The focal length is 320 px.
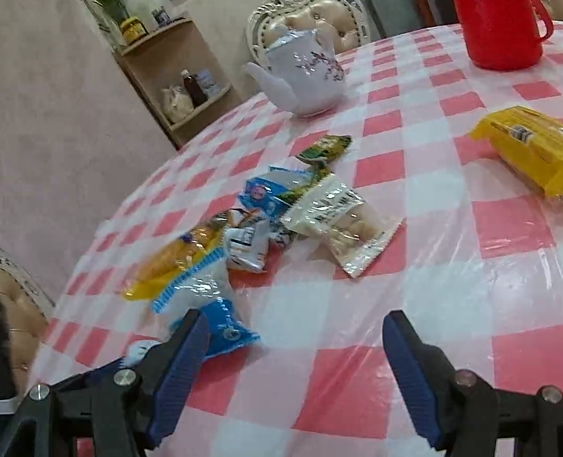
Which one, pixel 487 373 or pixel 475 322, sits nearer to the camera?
pixel 487 373

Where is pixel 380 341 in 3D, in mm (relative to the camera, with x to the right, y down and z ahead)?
(58, 67, 174)

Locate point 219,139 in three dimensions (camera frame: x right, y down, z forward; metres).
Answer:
(-0.141, -0.200, 0.694)

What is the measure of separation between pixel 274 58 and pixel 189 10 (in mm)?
1000

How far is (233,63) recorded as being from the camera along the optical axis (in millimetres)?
1265

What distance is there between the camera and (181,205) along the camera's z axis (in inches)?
19.86

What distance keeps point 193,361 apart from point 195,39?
1389 millimetres

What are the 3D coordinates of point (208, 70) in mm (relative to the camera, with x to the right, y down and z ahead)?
(-309, -663, 1198)

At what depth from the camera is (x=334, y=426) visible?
0.147 m

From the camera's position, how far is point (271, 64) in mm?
472

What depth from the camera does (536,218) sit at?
0.559 feet

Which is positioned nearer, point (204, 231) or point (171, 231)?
point (204, 231)

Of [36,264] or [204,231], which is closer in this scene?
[204,231]

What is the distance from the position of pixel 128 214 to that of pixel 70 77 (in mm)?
669

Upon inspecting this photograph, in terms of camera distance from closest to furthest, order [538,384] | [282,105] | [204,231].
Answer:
[538,384]
[204,231]
[282,105]

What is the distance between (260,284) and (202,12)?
4.412 ft

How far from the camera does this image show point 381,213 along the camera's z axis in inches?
10.13

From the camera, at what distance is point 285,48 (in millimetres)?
450

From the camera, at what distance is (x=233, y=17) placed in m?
1.169

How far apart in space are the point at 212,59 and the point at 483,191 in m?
1.296

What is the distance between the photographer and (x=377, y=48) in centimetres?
72.2

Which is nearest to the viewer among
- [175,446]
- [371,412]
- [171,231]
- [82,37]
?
[371,412]

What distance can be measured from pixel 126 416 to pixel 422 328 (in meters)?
0.159
